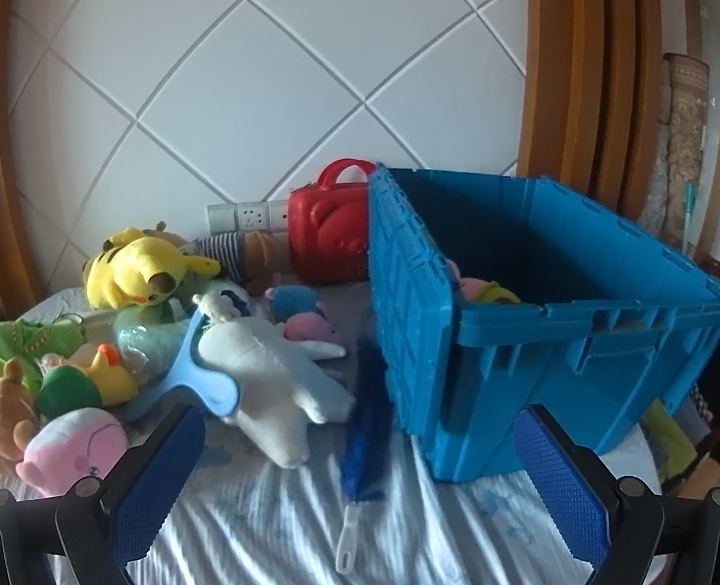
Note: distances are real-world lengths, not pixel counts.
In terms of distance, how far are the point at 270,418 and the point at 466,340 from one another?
302 mm

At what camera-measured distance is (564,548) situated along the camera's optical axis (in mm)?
336

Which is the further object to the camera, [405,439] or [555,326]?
[405,439]

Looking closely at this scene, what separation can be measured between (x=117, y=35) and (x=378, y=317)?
0.973 m

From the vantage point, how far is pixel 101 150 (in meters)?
0.790

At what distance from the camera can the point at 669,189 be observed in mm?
955

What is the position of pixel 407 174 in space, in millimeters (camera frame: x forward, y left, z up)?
(772, -102, 252)

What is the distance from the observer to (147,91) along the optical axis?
29.43 inches

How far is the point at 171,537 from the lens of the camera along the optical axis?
1.134ft

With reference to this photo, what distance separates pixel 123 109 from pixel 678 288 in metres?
1.223

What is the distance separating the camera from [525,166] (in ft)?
2.981

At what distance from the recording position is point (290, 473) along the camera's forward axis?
453 millimetres

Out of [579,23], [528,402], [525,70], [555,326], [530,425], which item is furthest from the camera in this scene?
[525,70]

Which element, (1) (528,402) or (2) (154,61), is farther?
(2) (154,61)

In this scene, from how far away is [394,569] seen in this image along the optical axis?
337 mm

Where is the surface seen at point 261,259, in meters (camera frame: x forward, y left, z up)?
(0.828, 0.222, 0.074)

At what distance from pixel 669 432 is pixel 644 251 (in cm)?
55.4

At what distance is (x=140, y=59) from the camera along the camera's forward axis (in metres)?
0.700

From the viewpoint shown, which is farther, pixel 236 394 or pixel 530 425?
pixel 236 394

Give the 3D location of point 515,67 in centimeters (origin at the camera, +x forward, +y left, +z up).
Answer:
(86.0, -44.1, 64.0)

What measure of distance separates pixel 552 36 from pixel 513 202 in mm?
496

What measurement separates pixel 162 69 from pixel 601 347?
104.9 cm

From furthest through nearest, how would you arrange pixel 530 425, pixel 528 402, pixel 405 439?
pixel 405 439
pixel 528 402
pixel 530 425
